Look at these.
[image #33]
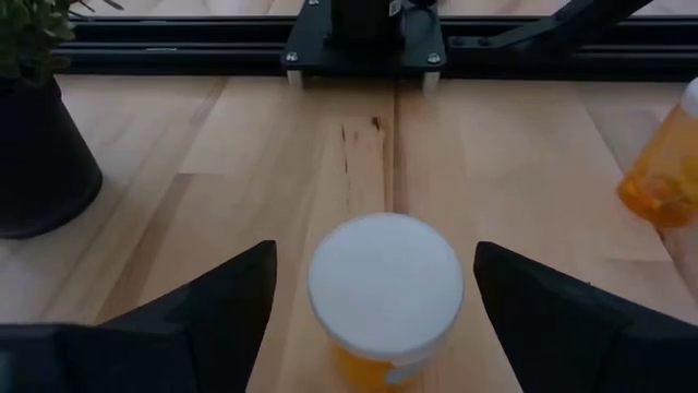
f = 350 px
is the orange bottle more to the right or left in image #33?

Right

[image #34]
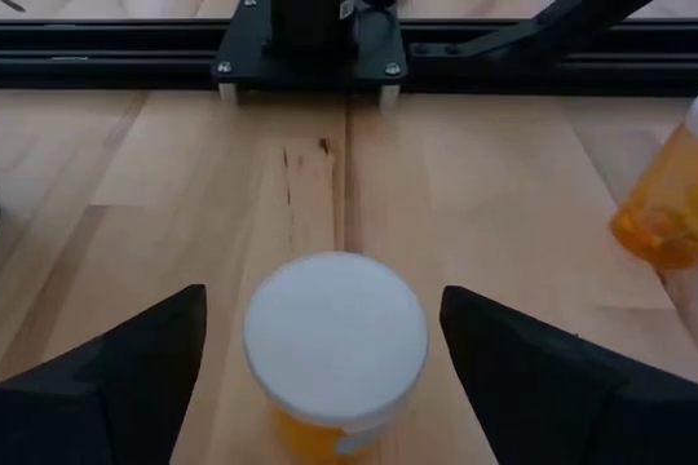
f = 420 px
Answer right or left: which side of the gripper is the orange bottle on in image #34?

Right

